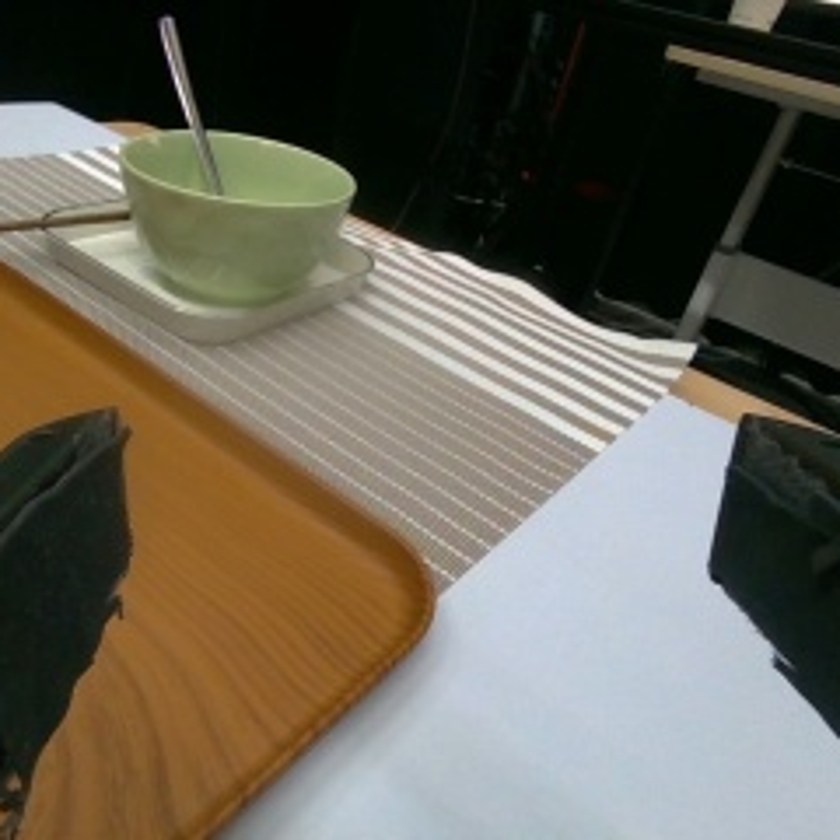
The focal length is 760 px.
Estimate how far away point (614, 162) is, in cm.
181.3
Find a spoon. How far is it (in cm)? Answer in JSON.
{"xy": [204, 155], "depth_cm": 42.8}
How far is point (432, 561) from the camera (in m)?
0.272
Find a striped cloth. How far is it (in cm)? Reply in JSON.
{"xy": [435, 393], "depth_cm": 37.2}
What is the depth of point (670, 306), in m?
1.832
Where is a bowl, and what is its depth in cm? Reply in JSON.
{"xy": [236, 243], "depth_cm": 36.1}
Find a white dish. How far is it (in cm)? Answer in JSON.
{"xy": [96, 250], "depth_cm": 43.5}
